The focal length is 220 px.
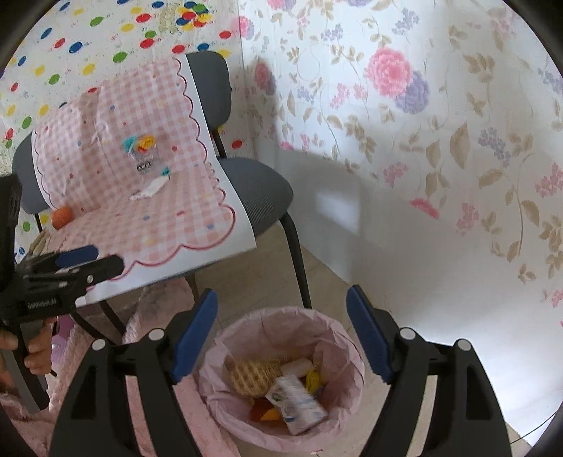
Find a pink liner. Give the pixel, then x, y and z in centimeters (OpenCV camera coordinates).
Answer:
(281, 331), at (0.2, 19.6, 42.6)

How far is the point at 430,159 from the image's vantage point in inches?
12.80

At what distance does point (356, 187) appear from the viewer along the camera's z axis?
0.533 meters

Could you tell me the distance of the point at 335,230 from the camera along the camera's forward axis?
2.269 ft

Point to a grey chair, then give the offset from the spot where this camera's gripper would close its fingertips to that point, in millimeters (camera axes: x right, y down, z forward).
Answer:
[260, 176], offset (-39, -153, 272)

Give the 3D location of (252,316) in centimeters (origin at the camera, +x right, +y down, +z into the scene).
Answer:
(-5.4, 14.9, 39.0)

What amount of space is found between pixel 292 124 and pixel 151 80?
0.460 meters

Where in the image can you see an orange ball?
(62, 216)

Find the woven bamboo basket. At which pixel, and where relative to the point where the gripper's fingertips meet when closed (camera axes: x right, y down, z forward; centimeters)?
(252, 376), offset (-5.4, 22.1, 21.1)

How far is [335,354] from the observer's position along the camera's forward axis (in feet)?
1.158

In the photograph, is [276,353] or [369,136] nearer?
[369,136]

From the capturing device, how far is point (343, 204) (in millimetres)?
605

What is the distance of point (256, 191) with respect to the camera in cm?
35.6

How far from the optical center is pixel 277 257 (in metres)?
0.884

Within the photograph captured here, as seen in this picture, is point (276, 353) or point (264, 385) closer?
point (264, 385)

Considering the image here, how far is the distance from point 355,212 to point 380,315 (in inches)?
20.87

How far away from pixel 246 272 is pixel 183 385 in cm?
59.2

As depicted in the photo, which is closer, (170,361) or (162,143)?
(170,361)

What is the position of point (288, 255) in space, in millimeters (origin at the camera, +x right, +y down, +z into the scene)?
(31, 73, 888)

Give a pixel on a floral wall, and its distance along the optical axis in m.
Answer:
(422,141), 0.323 m

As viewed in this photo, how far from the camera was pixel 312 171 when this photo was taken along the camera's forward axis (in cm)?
65.8

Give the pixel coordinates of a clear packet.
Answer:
(144, 155)

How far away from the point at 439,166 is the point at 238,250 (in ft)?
1.286
